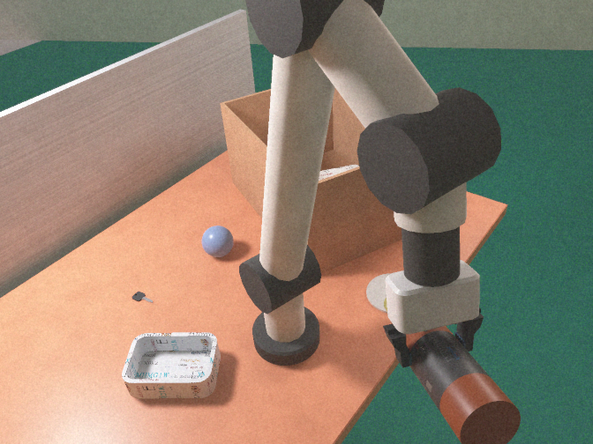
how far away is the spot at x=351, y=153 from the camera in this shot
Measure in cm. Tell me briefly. It's roughly 136 centimeters from the lens.
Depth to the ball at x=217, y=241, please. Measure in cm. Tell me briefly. That's 109 centimeters.
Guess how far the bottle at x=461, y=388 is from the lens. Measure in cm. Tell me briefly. Roughly 50 centimeters from the viewpoint.
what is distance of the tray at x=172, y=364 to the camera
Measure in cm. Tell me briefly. Depth: 92 centimeters.
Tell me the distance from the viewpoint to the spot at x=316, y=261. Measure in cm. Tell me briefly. It's about 83 centimeters away.
